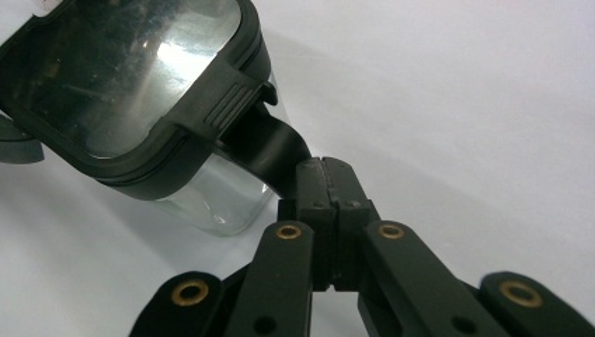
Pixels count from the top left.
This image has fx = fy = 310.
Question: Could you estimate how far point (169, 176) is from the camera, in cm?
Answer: 9.2

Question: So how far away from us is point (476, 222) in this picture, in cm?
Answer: 14.0

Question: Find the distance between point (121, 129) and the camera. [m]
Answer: 0.092

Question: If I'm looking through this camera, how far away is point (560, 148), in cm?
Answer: 14.6

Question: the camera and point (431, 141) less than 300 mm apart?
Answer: yes

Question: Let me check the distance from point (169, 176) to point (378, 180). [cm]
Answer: 10.4

